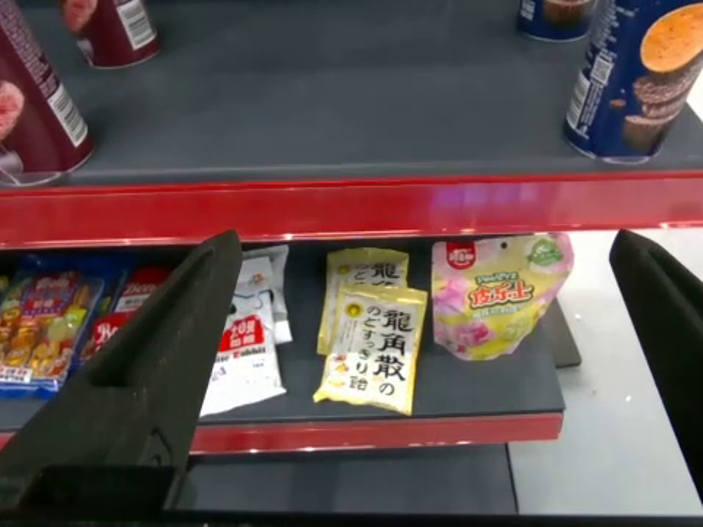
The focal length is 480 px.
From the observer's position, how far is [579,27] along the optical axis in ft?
1.361

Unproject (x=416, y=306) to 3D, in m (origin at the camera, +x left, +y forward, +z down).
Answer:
(-0.100, 0.729, 0.066)

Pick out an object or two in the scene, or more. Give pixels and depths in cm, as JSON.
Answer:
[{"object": "blue can", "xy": [646, 73], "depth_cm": 26.4}]

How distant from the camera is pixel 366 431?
661mm

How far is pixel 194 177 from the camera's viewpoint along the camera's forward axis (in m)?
0.323

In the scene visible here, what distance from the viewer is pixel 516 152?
0.319 meters

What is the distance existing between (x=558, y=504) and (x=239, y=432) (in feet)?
2.703

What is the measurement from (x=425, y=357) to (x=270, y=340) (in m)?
0.227

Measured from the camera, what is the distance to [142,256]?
2.684ft

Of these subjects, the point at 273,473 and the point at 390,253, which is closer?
the point at 390,253

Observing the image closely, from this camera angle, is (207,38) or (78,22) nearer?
(78,22)

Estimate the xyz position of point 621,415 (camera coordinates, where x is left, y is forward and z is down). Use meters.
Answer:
(-0.695, 1.188, 0.391)

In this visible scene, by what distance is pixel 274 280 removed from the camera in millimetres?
741

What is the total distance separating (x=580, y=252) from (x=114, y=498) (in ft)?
5.267

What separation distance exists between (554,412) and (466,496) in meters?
0.381

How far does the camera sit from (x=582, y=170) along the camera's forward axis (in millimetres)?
309

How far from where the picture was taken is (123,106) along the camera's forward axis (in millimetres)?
389

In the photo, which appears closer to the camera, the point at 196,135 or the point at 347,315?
the point at 196,135
